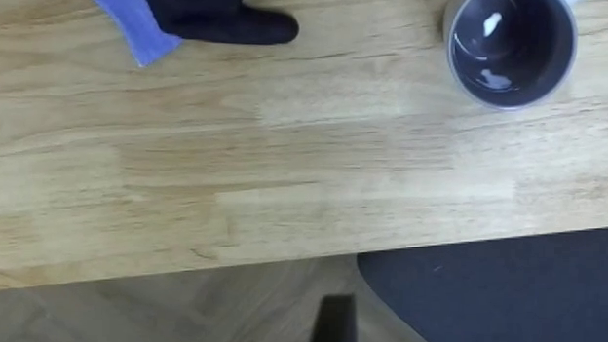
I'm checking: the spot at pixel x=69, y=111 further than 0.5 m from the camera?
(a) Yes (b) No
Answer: a
